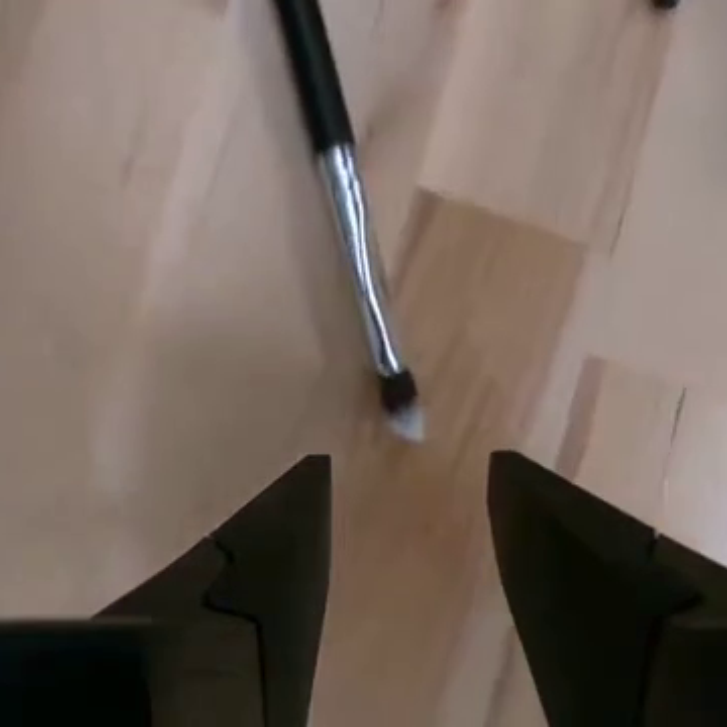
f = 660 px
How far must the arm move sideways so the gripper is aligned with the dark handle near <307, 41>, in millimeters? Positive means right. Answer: -20
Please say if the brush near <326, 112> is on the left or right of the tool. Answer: left
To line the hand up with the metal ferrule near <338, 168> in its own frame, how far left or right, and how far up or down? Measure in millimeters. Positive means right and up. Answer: [-14, +47]
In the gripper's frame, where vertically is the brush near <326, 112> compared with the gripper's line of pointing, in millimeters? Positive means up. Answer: +57
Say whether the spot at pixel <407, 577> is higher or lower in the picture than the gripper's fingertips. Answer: lower
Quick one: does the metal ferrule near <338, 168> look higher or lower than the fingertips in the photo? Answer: higher
